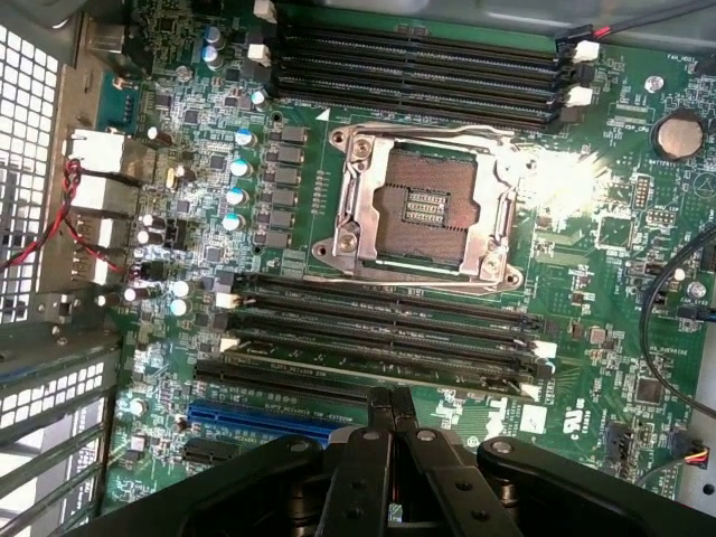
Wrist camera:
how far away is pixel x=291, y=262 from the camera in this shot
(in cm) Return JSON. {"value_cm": 21.8}
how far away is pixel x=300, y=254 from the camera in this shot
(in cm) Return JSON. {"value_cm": 21.7}
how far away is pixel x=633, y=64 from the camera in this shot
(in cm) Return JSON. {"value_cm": 20.7}
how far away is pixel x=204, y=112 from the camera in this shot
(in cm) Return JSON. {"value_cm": 21.9}
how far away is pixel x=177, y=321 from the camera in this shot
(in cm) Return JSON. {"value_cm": 22.2}
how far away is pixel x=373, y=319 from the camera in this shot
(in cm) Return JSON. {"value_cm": 21.2}
